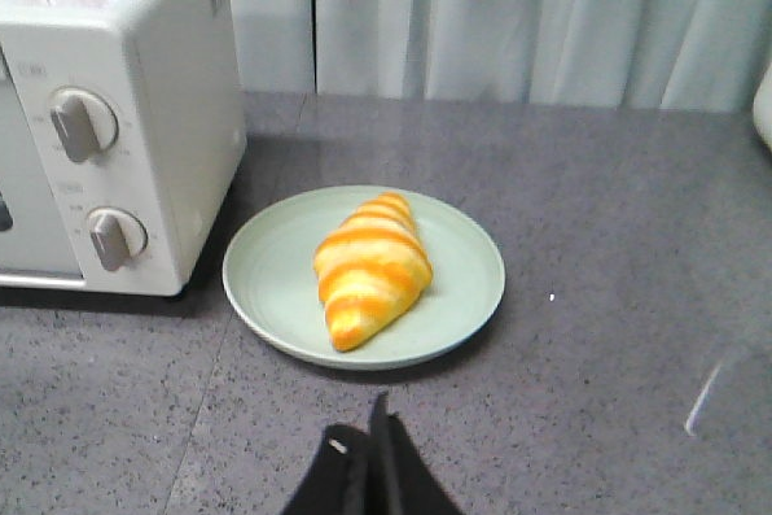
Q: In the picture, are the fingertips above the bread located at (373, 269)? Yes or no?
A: No.
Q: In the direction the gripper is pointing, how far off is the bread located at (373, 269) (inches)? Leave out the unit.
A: 11.8
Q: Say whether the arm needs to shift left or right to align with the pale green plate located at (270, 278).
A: left
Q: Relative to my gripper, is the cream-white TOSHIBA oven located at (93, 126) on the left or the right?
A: left
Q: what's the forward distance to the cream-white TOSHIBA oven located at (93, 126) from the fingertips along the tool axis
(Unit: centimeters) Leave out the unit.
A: 24.4
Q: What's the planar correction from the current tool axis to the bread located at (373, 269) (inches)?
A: right: 0.3, then down: 2.3
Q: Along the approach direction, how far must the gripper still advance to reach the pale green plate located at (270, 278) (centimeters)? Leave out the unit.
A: 34.3
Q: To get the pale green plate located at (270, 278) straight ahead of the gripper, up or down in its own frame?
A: down
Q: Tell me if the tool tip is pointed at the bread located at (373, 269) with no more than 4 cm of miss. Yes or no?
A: No.
